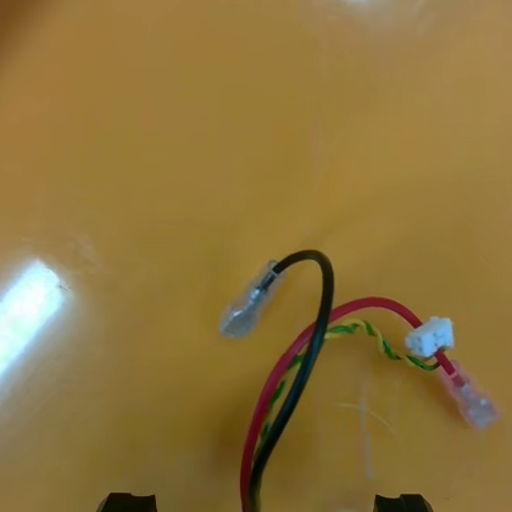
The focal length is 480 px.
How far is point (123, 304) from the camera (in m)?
0.116
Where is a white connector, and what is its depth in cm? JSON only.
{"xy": [435, 333], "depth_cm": 10.9}
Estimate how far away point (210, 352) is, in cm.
11.7
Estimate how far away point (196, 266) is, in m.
0.113
